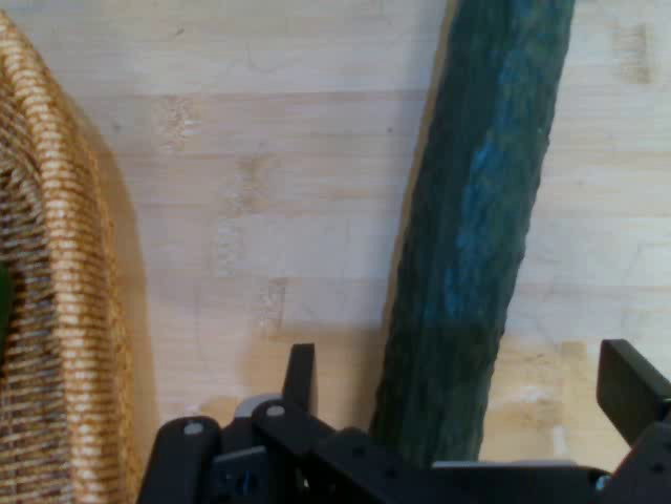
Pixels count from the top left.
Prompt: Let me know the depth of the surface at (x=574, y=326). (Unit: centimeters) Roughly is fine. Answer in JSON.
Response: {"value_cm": 22}

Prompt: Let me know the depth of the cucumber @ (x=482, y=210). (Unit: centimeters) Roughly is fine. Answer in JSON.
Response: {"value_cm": 19}

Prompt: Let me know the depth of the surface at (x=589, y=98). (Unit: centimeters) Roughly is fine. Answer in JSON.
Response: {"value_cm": 23}

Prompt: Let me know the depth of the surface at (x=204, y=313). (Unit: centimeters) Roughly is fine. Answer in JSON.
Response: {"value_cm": 24}

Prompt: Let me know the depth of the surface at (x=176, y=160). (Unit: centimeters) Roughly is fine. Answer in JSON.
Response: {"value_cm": 25}

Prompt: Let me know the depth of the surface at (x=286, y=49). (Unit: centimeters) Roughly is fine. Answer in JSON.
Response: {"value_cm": 25}

